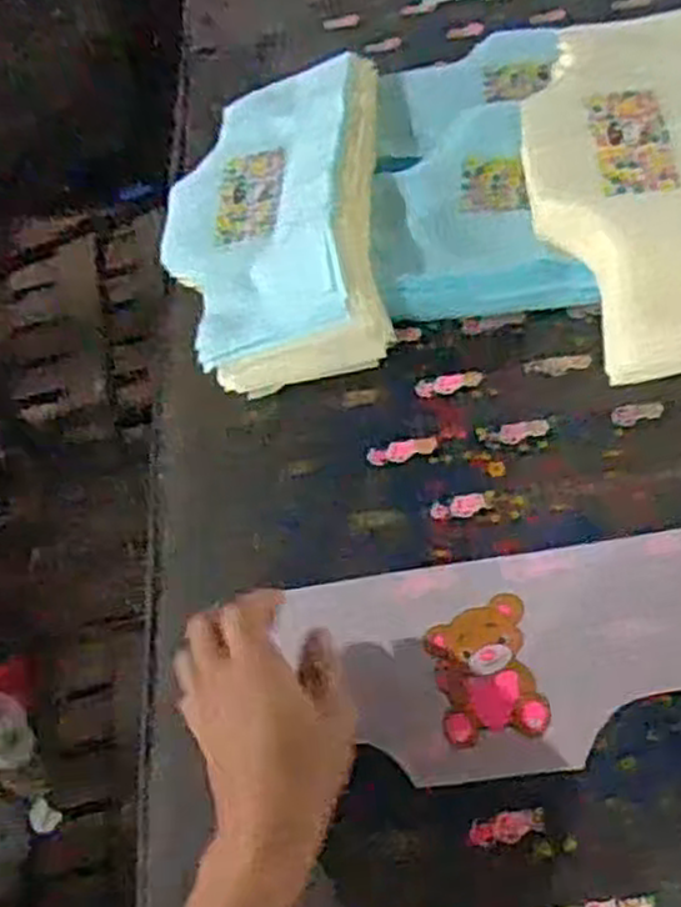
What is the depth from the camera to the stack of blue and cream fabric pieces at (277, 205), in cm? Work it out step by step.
Edges: (277, 81), (277, 391)
Real size parallel to the image plane ≈ 23.5 cm
Apparent size = 391 - 81 = 310 px
Focal length ≈ 930 px
Depth = focal length · real size / apparent size = 930 · 23.5 / 310 = 70.5 cm
